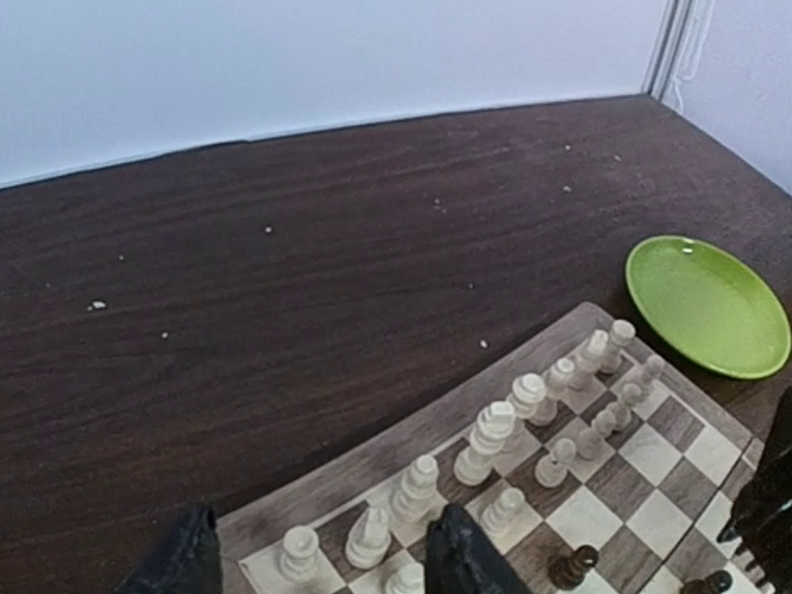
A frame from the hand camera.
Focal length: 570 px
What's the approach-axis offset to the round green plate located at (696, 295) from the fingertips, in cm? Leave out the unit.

26.6

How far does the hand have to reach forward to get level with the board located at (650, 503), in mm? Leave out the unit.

94

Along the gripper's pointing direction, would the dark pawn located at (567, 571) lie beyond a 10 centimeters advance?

No.

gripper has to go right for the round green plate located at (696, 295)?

Yes.

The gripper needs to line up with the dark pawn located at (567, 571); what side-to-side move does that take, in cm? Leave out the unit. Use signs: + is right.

10.3

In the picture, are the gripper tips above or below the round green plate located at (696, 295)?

Below.

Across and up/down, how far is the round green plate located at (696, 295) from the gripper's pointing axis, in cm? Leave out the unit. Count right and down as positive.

[29.1, 11.1]

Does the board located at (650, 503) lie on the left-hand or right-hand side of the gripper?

right

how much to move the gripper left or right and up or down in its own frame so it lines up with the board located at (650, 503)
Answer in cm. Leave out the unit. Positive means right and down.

[16.4, 13.0]

